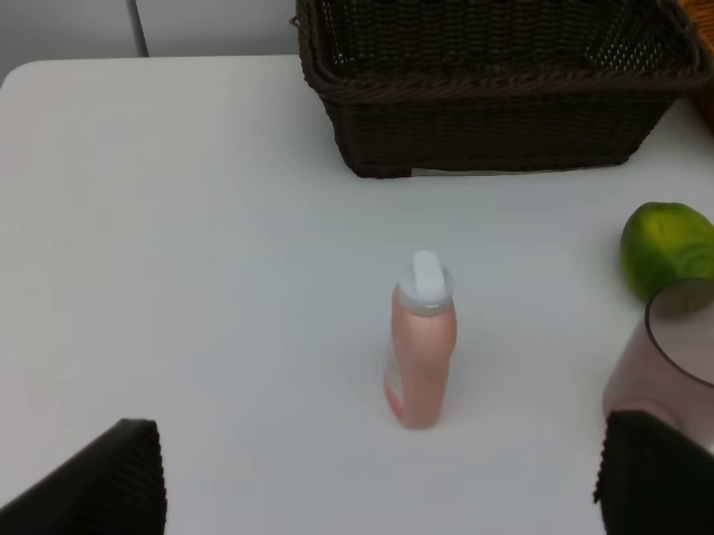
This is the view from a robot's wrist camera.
Any idea how far the cup at 664,357 is from the dark basket at 491,134?
[A] 226 mm [B] 346 mm [C] 531 mm [D] 147 mm
=> A
The dark basket at 491,134 vs the cup at 664,357: is the first one farther from the camera?
[A] Yes [B] No
=> A
From where this photo was taken, how far away is the green fruit at 668,247?
[A] 231 mm [B] 434 mm [C] 813 mm [D] 1524 mm
=> B
Please report the distance between the lens and the pink bottle at 424,350.
[A] 342 mm [B] 167 mm
=> A
How long would a straight line from the green fruit at 668,247 to the pink bottle at 424,350 be?
[A] 306 mm [B] 195 mm
=> B
Please compare the point at 547,299 and the point at 349,441 and say which is nearer to the camera.
[A] the point at 547,299 [B] the point at 349,441
=> B
Does the gap between the lens and the point at 118,135 exceed 330 mm?
[A] Yes [B] No
=> A
Distance of the point at 279,23 relative to the point at 349,441?
[A] 421 mm [B] 220 mm [C] 809 mm
=> A
